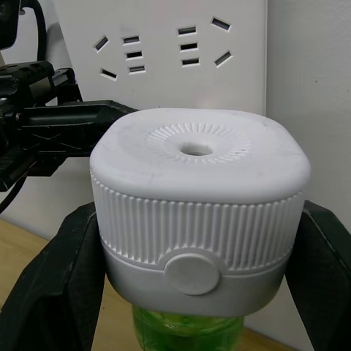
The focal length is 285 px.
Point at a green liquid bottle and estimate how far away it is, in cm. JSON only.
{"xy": [184, 325], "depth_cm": 8.2}
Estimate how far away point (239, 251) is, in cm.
6.5
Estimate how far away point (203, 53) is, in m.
0.118
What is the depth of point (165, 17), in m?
0.113
